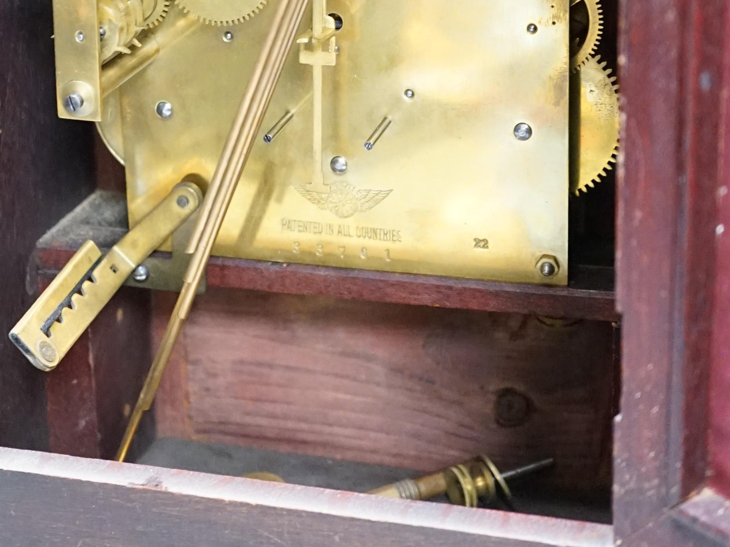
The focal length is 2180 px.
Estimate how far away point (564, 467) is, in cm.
80.0
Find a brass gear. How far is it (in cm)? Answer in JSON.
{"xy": [592, 124], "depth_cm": 73.8}
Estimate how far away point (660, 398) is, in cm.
60.1
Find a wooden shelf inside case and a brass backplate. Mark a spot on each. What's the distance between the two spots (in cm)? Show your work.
Wooden shelf inside case: pixel (337, 282), depth ≈ 75.9 cm
Brass backplate: pixel (390, 50), depth ≈ 74.3 cm
Offset in the image plane ≈ 8.3 cm
Depth offset = 75.9 - 74.3 = 1.6 cm
Straight-line distance = sqrt(offset in the image plane^2 + depth offset^2) = sqrt(8.3^2 + 1.6^2) = 8.5 cm
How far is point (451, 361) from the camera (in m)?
0.807
